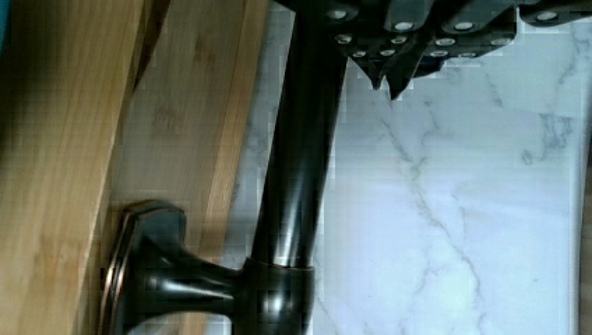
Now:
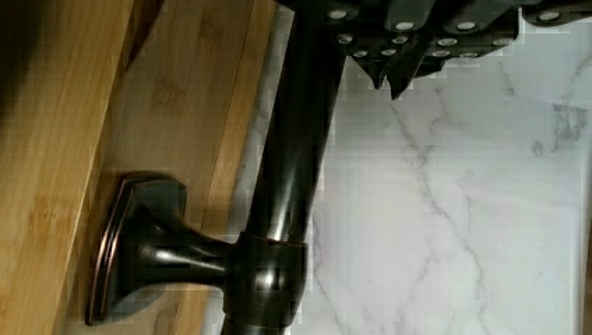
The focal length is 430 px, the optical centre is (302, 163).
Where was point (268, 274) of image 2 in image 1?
[278, 297]
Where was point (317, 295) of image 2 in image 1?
[317, 312]
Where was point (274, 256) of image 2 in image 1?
[282, 281]
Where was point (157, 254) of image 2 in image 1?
[162, 286]
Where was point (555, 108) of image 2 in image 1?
[541, 117]
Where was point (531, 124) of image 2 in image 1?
[519, 134]
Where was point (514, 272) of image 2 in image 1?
[510, 280]
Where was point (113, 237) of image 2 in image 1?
[119, 272]
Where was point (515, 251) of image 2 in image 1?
[510, 259]
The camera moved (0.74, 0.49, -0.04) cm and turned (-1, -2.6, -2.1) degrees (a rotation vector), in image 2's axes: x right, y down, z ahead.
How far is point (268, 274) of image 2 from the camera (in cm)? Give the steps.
Same point in image 1: (278, 297)
Lens distortion: small
Corrected for the turn = (278, 297) rotated by (1, 2.6, 2.1) degrees = (293, 288)
Parallax in x = 293 - 268 = 25 px
Pixels from centre = 293 - 302 = -9 px
Depth = (focal length * move right - pixels from centre * move ahead) / parallax = (430 * 0.74 - (-9) * (-0.04)) / 25 = (318.2 - 0.36) / 25 = 317.84 / 25 = 12.7 cm
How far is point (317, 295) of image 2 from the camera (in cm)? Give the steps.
Same point in image 1: (317, 312)
Lens distortion: small
Corrected for the turn = (317, 312) rotated by (1, 2.6, 2.1) degrees = (331, 305)
Parallax in x = 331 - 317 = 14 px
Pixels from centre = 331 - 302 = 29 px
Depth = (focal length * move right - pixels from centre * move ahead) / parallax = (430 * 0.74 - 29 * (-0.04)) / 14 = (318.2 - (-1.16)) / 14 = 319.36 / 14 = 22.8 cm
